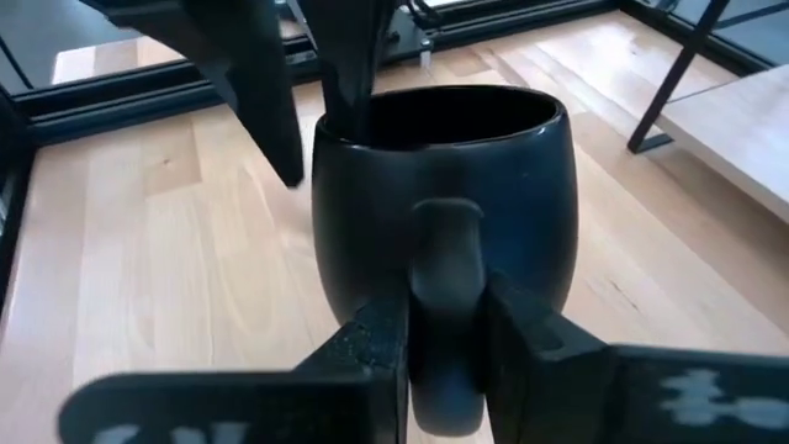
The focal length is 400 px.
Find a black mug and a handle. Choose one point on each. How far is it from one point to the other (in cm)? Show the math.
Black mug: pixel (445, 201), depth ≈ 10.9 cm
Handle: pixel (448, 278), depth ≈ 9.1 cm
Difference in the image plane ≈ 1.8 cm
Depth difference = 10.9 - 9.1 = 1.8 cm
Straight-line distance = √(difference in the image plane² + depth difference²) = √(1.8² + 1.8²) = 2.5 cm
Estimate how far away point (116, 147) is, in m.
0.376
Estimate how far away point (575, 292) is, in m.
0.276
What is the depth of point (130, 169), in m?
0.356
